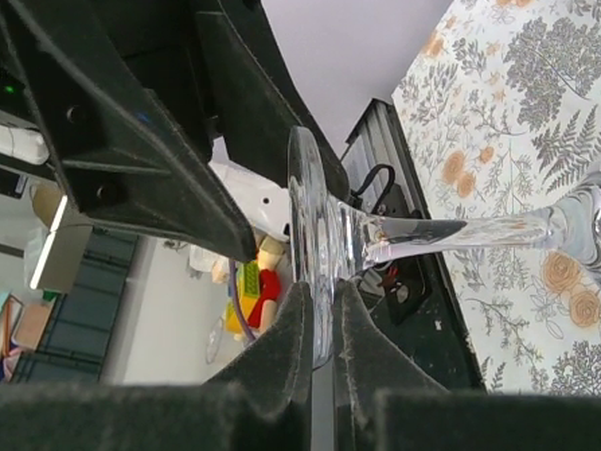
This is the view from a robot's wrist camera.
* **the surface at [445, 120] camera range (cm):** 64.0
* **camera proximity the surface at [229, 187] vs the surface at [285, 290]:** surface at [229, 187]
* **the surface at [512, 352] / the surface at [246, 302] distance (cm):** 65.5
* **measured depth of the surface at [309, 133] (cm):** 16.8
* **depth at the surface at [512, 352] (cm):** 42.5
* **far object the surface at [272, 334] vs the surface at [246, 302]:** surface at [246, 302]
